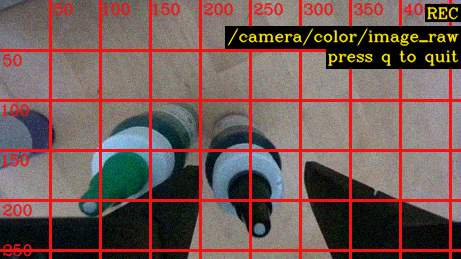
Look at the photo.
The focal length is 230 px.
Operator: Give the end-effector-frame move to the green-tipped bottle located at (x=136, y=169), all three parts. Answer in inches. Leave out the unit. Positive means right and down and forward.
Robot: [-1.6, -0.7, -1.2]
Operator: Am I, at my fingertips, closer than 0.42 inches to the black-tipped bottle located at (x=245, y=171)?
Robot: no
